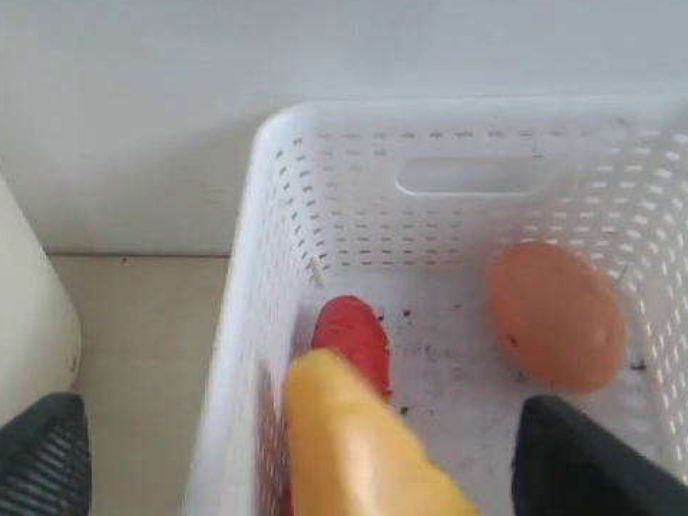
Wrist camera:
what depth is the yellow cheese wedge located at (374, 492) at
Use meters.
0.184

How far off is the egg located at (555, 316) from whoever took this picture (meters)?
0.244

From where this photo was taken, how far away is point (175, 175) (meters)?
0.266

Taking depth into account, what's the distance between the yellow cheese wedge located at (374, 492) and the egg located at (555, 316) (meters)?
0.096

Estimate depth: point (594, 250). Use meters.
0.273

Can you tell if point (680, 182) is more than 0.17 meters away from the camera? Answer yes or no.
Yes.

